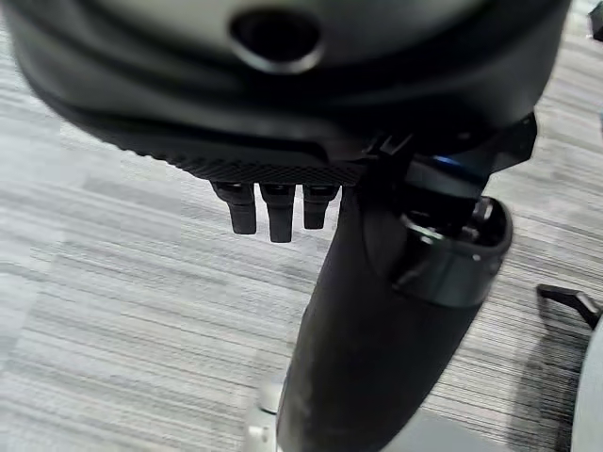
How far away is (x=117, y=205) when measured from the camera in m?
0.60

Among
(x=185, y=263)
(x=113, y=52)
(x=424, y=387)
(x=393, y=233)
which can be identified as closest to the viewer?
(x=113, y=52)

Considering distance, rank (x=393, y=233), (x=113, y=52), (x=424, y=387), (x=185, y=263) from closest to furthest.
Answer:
(x=113, y=52), (x=393, y=233), (x=424, y=387), (x=185, y=263)

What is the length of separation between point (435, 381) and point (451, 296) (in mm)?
38

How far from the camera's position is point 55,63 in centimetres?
4.6

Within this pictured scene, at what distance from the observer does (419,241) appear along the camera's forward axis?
0.203ft

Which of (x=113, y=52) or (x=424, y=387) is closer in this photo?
(x=113, y=52)

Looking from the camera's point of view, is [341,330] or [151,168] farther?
[151,168]

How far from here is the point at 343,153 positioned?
0.06 m

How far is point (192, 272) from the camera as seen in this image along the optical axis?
1.887ft

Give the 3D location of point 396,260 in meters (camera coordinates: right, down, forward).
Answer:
(0.019, 0.005, 0.065)

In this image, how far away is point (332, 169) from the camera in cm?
7.1

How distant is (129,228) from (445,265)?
671 mm

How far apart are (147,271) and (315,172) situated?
607mm

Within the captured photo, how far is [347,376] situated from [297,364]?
0.085ft

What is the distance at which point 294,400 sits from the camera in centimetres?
11.0

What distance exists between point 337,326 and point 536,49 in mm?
74

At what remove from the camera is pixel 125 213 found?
1.964ft

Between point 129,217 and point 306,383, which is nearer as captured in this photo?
point 306,383

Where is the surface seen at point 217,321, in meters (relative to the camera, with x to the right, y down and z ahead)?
(-0.190, 0.163, 0.554)

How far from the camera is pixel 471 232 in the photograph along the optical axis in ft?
0.22

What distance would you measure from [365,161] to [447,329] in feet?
0.15

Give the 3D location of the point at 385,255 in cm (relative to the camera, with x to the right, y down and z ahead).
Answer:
(1.7, 0.4, 6.7)
